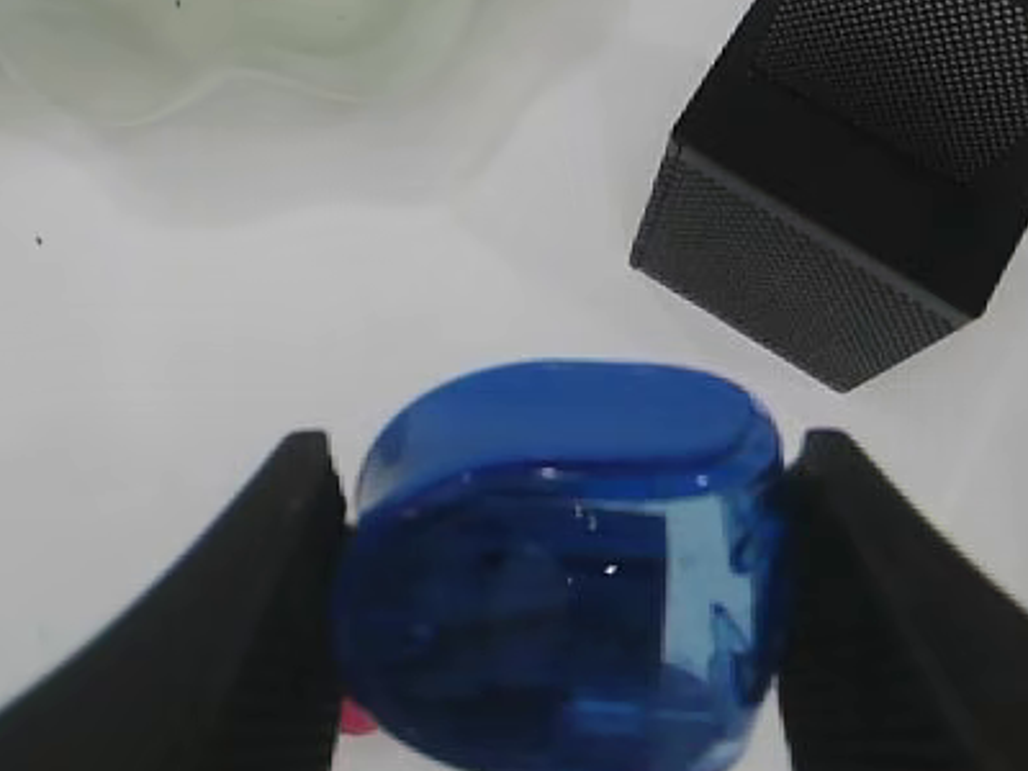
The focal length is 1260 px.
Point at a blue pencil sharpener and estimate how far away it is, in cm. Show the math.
Position in the image: (558, 602)
Edges: (343, 563), (781, 587)
Size in pixels = √((781 - 343)² + (587 - 563)²) = 439 px
Actual size ≈ 3.7 cm
Distance = focal length · actual size / size in pixels = 1260 · 3.7 / 439 = 10.6 cm
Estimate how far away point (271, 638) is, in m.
0.09
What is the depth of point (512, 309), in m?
0.36
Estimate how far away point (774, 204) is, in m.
0.26
